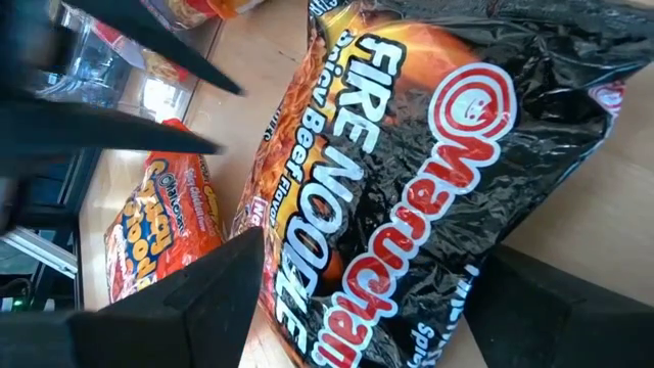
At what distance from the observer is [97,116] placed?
0.13 meters

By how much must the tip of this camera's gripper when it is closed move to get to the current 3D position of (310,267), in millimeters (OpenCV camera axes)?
(-15, 6, -9)

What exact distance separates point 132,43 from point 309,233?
232 mm

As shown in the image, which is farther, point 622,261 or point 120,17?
point 120,17

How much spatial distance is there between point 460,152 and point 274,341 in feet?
0.41

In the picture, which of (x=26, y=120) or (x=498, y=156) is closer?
(x=498, y=156)

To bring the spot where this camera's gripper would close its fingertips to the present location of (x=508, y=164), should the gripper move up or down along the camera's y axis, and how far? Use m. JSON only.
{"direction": "up", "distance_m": 0.023}

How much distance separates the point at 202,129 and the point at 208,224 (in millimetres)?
96

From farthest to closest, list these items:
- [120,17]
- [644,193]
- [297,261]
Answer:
[120,17]
[297,261]
[644,193]

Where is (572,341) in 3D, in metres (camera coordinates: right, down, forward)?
(0.046, 0.029, 0.061)

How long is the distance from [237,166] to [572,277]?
17.8 cm

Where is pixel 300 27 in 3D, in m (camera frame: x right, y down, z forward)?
(-0.013, -0.086, 0.183)

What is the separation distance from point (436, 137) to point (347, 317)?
0.05m

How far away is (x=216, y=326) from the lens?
0.07m

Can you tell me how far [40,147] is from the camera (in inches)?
5.02

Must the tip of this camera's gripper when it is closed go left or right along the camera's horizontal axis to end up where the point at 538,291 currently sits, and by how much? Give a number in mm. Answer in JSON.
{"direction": "right", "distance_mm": 33}

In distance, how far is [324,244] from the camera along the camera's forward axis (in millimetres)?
97

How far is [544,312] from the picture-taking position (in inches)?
2.63

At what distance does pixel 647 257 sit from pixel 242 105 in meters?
0.20

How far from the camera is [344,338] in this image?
93 mm

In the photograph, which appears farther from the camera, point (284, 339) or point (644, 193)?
point (284, 339)

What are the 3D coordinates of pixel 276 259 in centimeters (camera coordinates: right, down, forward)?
(-1.6, 2.5, 11.0)

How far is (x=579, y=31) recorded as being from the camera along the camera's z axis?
6.6cm

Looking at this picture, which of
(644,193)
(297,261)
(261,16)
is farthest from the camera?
(261,16)

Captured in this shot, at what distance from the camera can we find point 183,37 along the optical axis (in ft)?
1.00

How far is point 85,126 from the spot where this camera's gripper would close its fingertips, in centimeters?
11.5

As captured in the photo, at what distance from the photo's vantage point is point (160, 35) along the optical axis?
0.13 meters
